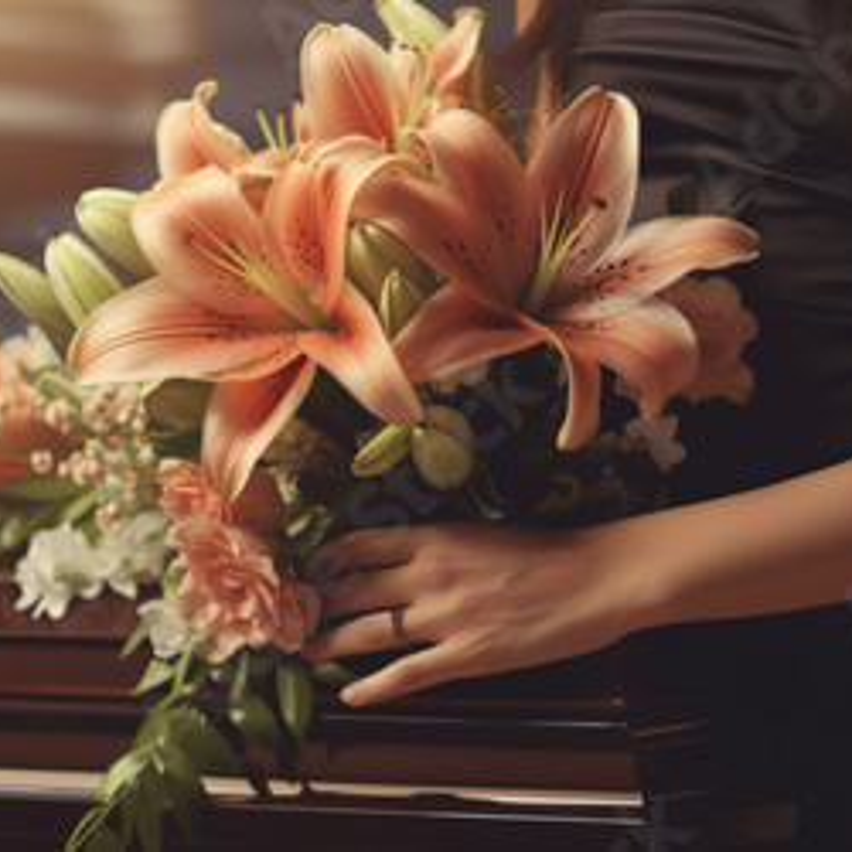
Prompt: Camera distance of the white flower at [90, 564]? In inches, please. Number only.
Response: 38.2

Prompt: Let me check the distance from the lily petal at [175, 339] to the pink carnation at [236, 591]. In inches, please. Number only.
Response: 4.7

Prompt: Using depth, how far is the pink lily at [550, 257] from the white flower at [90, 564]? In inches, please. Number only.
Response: 11.6

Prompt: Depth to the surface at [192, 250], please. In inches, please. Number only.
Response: 32.8

